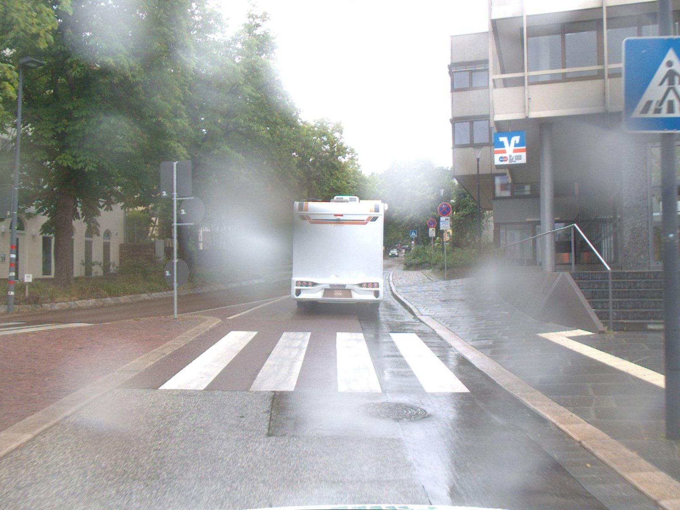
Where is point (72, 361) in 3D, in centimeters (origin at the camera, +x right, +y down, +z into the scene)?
(-364, 139, 940)

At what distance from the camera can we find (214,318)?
1531cm

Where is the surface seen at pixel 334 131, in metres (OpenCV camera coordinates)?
(-0.45, -9.71, 56.70)

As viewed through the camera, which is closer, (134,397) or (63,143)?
(134,397)

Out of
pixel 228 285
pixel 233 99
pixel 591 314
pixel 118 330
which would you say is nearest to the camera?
pixel 591 314

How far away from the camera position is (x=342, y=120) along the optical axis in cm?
5792

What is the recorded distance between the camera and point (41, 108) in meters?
21.2

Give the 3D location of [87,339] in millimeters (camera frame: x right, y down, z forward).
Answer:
(-4326, 1385, 11810)

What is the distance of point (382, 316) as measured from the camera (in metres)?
16.3

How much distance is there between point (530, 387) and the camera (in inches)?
301

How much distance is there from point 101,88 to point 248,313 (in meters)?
7.83

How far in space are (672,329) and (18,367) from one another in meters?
9.94

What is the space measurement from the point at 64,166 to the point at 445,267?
17708 mm

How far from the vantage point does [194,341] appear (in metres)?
11.8

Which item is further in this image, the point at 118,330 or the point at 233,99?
the point at 233,99

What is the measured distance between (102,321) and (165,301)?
6.80 m

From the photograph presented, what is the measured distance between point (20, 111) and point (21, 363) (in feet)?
35.4

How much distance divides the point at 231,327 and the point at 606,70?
9866mm

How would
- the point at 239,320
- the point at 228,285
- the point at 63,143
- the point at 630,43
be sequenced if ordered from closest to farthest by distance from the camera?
the point at 630,43 → the point at 239,320 → the point at 63,143 → the point at 228,285

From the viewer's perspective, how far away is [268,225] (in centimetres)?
5774

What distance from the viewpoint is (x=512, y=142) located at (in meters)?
22.9

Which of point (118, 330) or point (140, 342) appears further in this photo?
point (118, 330)

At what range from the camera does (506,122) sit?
2384 centimetres
